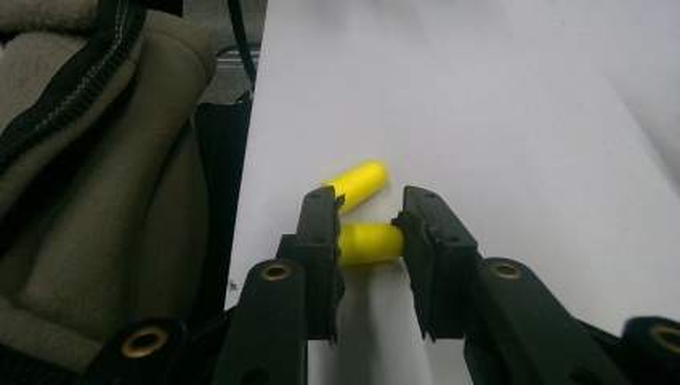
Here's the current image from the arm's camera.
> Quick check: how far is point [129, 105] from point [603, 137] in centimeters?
19.8
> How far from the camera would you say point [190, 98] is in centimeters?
16.1
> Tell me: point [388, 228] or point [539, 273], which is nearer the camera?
point [388, 228]
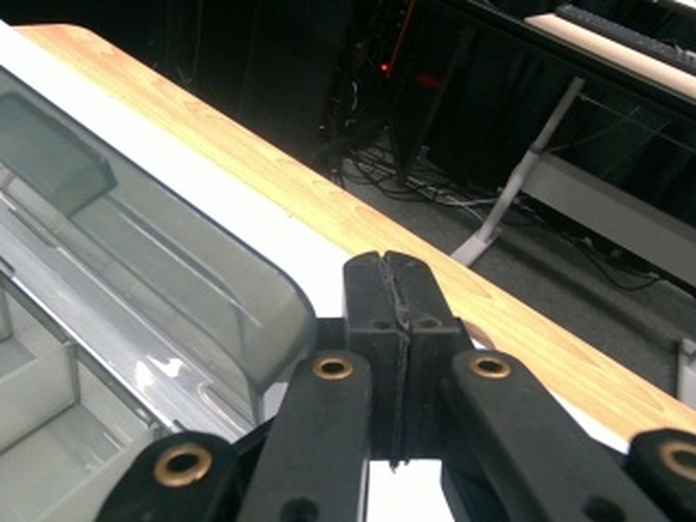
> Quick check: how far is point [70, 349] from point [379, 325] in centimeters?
14.6
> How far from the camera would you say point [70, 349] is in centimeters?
17.6
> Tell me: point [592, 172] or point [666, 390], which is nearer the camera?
point [666, 390]
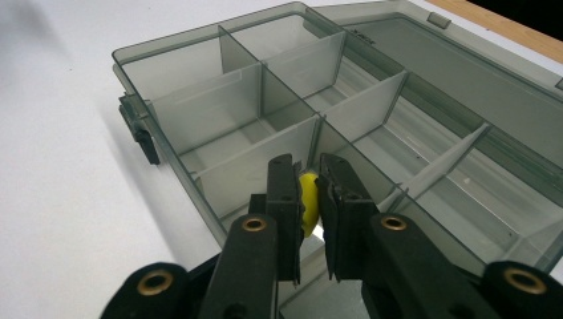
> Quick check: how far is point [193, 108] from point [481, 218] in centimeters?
16.1
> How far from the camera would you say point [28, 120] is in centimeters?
17.8
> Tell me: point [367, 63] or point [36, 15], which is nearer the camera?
point [367, 63]
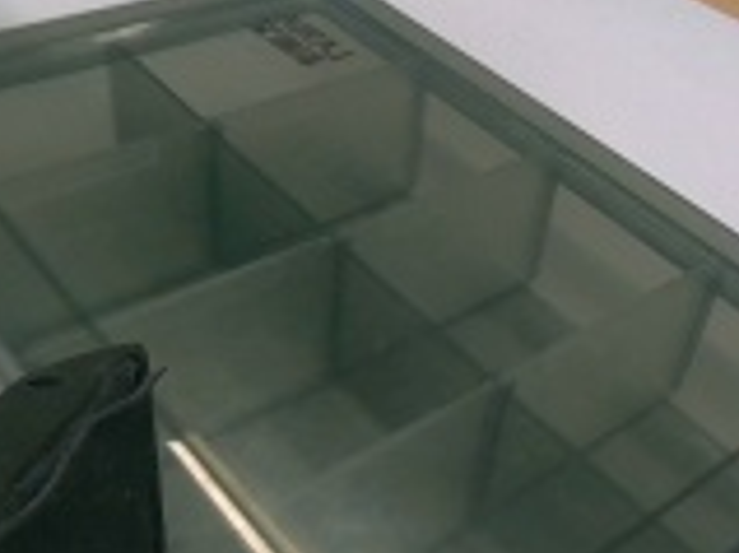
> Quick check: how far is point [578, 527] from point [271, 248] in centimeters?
10.6
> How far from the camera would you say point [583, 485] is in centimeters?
15.4
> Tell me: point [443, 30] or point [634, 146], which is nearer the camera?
point [634, 146]
